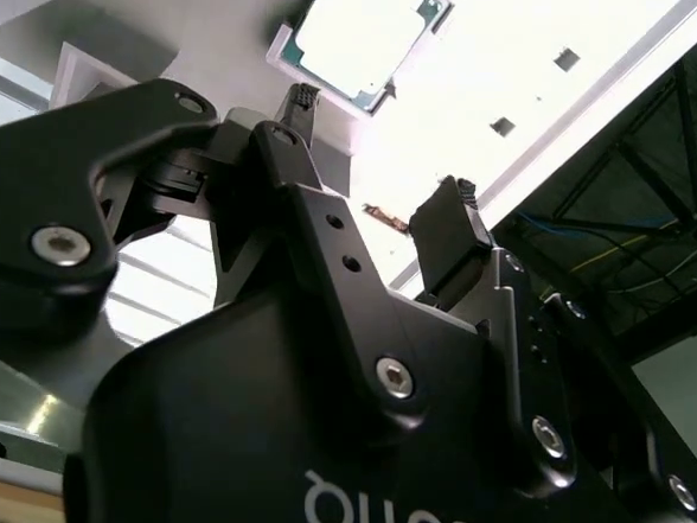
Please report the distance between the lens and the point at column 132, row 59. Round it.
0.21 meters
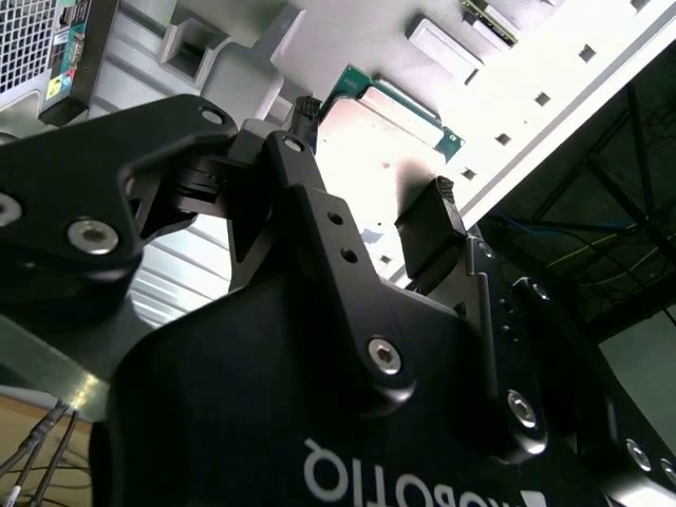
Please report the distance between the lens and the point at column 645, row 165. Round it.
1.01 meters
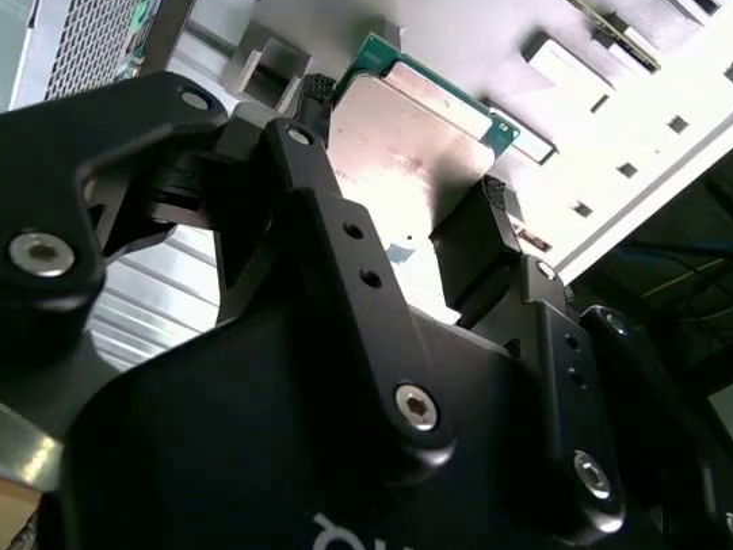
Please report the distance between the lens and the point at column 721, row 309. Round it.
1.54 meters
